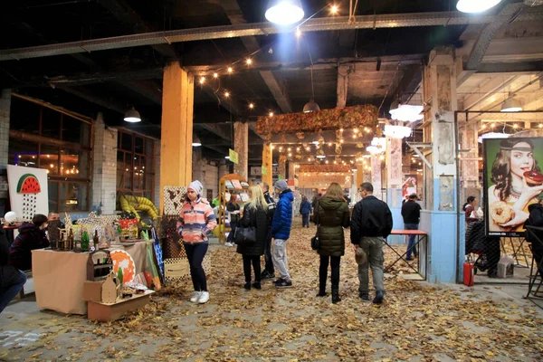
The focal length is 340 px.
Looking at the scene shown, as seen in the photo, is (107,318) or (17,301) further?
(17,301)

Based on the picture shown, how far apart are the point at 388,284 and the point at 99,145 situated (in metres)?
11.0

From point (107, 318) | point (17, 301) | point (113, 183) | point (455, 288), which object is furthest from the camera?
point (113, 183)

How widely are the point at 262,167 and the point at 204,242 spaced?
10.3m

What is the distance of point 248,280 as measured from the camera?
6.05m

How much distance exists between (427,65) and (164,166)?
6.07 metres

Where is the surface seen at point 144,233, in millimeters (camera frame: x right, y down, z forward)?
(-2222, 925, 6023)

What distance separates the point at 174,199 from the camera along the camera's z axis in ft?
23.1

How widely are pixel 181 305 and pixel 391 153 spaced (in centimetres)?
939

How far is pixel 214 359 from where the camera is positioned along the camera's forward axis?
3.43m

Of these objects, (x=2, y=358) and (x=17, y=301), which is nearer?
(x=2, y=358)

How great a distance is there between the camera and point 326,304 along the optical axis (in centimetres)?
522

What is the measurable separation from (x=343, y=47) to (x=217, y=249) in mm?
6711

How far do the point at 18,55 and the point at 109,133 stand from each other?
20.5ft

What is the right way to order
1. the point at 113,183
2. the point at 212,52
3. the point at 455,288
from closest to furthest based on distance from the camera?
the point at 455,288 → the point at 212,52 → the point at 113,183

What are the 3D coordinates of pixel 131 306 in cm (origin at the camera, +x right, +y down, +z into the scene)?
(-189, 169, 465)

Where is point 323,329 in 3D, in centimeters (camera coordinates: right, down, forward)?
(64, 182, 422)

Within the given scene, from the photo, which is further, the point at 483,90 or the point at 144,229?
the point at 483,90

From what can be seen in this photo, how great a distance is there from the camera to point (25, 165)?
1002cm

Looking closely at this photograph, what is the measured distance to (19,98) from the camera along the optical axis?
979 centimetres

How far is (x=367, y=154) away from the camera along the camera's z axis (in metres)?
20.8

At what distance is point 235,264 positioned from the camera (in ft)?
27.0

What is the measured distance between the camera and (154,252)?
590cm
